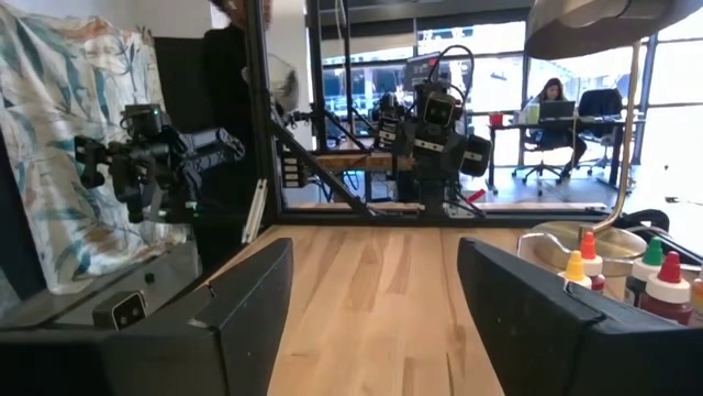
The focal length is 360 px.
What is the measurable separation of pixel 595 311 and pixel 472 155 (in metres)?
0.544

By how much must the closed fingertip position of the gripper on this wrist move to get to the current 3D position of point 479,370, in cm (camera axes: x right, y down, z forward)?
(11.5, 14.9, 23.5)

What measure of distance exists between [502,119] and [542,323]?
179.13 inches

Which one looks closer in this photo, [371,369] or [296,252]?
[371,369]

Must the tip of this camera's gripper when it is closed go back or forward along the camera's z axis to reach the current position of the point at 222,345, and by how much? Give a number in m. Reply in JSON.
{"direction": "back", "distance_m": 0.050}

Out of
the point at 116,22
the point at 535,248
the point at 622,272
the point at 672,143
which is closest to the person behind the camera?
the point at 622,272

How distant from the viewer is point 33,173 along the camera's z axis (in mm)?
1762

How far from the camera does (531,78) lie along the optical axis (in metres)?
4.010

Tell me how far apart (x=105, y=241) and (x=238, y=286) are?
2.412 m

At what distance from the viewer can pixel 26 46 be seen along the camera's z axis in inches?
69.28

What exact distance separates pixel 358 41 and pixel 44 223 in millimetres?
3476

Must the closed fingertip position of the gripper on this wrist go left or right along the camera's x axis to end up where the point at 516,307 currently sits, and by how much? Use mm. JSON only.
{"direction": "right", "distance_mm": 25}

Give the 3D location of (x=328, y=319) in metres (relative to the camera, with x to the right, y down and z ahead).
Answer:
(-0.026, 0.150, 0.439)

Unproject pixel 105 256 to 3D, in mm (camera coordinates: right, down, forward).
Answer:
(-1396, 340, 2025)

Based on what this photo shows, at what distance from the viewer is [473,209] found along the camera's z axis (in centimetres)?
74.7

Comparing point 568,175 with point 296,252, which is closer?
point 296,252

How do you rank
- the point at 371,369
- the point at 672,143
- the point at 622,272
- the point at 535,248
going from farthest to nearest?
1. the point at 672,143
2. the point at 535,248
3. the point at 622,272
4. the point at 371,369

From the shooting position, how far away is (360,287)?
511 millimetres

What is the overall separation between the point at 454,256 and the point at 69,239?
2.135 metres

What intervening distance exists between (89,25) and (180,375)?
282.5 centimetres

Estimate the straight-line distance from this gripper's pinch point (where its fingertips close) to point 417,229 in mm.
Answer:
635

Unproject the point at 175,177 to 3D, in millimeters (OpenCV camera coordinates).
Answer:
(-428, -48, 871)

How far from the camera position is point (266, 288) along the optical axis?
8.1cm

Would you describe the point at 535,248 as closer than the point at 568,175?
Yes

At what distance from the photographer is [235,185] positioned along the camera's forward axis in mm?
925

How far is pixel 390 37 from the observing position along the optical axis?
4.115 metres

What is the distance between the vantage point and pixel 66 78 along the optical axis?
1.968 m
